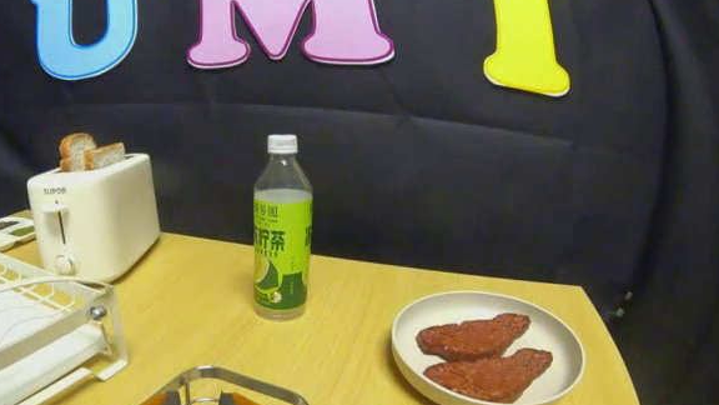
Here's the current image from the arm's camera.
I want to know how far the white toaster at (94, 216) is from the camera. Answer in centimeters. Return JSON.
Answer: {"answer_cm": 39.3}
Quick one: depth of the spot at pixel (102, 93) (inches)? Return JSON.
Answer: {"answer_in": 24.4}
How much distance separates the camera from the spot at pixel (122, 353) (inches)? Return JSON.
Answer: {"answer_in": 11.5}
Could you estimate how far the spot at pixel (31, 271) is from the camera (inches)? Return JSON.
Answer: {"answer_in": 11.6}
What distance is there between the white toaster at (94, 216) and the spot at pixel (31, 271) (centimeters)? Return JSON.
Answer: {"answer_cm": 11.6}
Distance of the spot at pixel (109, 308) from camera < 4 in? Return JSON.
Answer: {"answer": false}
